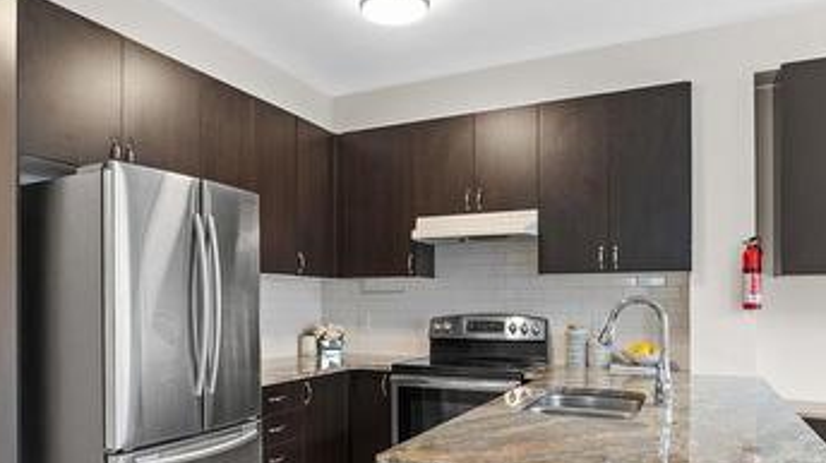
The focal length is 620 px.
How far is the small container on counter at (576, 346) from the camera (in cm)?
355.5
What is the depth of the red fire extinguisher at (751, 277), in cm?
312.7
